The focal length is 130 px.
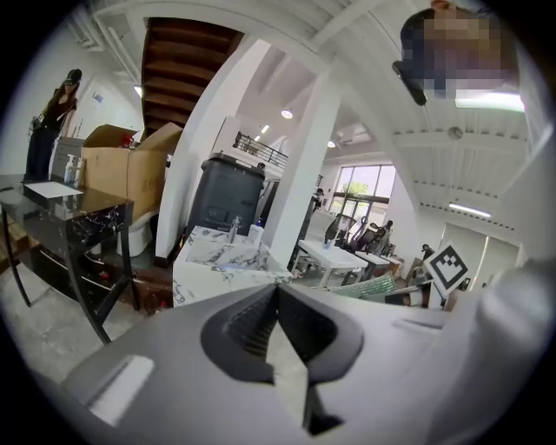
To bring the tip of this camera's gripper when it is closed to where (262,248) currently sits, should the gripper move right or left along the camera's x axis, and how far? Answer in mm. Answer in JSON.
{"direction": "left", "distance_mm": 119}

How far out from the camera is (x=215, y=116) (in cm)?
102.5

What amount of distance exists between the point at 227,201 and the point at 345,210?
6238mm

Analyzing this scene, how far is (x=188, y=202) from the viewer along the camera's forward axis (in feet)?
4.11

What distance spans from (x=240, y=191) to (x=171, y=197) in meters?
0.54

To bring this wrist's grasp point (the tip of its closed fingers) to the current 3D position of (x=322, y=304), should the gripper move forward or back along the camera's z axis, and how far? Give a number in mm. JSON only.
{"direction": "back", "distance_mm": 40}

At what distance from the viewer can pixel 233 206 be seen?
106.3 cm

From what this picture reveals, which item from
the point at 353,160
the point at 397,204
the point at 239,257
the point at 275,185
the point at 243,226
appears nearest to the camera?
the point at 239,257

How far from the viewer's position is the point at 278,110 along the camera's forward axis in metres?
4.54

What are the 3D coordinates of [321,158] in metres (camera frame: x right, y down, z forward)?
(0.329, -0.507, 0.974)

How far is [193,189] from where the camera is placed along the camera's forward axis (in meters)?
1.30

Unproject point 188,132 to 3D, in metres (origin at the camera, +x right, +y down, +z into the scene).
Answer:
(-0.657, -0.633, 0.710)

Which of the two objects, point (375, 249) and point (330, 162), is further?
point (330, 162)

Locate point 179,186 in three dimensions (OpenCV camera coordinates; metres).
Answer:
(-0.761, -0.262, 0.825)

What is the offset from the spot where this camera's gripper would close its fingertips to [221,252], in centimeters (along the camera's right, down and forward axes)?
(-35.4, 13.0, 60.4)

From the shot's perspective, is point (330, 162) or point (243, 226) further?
point (330, 162)

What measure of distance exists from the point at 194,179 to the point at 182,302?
4.125 ft

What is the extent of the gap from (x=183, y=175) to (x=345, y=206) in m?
6.58

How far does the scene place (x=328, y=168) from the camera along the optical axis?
6504mm

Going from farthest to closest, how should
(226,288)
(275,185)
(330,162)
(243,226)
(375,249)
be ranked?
(330,162) → (375,249) → (275,185) → (243,226) → (226,288)

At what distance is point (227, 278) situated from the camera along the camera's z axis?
40.7 cm

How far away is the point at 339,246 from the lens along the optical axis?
2.17m

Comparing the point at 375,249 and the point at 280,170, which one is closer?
the point at 375,249

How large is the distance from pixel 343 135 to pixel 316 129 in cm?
537.4

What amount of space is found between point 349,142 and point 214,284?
6.95 metres

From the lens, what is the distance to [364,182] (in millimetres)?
5560

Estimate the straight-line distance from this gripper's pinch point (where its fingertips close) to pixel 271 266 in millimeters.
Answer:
584
